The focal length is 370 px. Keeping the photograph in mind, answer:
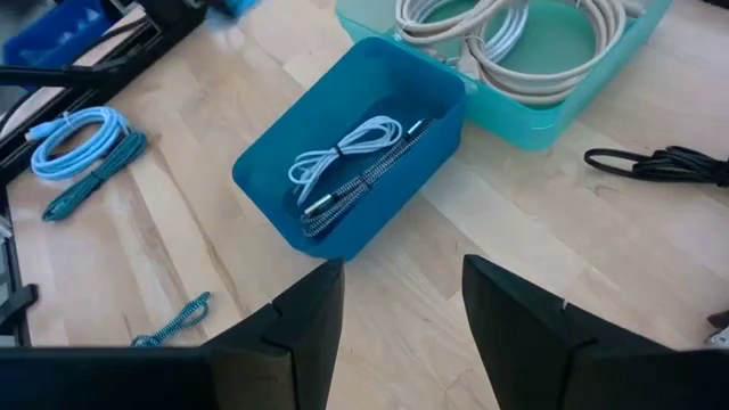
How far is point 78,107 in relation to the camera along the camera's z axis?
555 millimetres

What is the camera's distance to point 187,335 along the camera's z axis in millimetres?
353

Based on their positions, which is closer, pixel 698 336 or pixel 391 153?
pixel 698 336

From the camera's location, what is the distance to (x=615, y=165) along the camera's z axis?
291mm

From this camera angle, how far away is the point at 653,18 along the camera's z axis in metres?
0.298

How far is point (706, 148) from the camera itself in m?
0.277

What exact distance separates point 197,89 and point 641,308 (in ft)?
1.790

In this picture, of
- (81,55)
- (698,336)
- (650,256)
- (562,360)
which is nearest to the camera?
(562,360)

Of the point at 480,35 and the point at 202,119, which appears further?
the point at 202,119

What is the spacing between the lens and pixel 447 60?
1.128ft

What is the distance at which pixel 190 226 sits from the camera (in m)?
0.409

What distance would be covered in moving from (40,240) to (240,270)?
326 millimetres

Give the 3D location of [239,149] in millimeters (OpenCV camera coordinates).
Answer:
(-146, -67, 434)

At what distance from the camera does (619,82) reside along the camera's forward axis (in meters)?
0.321

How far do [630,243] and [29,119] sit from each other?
80.0 centimetres

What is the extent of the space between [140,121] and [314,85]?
0.327m

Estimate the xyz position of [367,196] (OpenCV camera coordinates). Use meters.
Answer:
(0.002, -0.008, 0.285)

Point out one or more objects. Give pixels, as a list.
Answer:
- grey braided cable (367,181)
